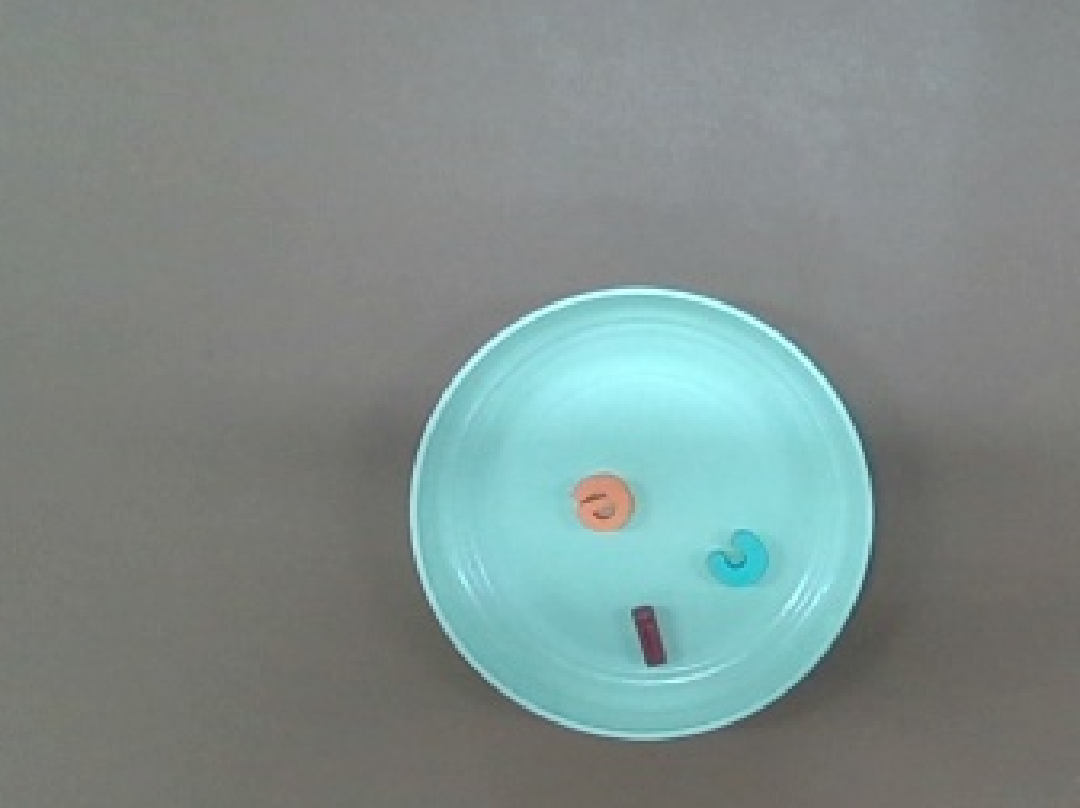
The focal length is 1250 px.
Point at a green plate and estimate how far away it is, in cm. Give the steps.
Position in the image: (664, 392)
Opposite edges: (411, 513), (870, 513)
Apparent size = 870 - 411 = 459 px
Physical size: about 19.6 cm
Distance from the camera = focal length * physical size / apparent size = 1250 * 19.6 / 459 = 53.4 cm
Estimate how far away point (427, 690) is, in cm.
57.1
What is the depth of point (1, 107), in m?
0.53
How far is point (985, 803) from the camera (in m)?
0.58
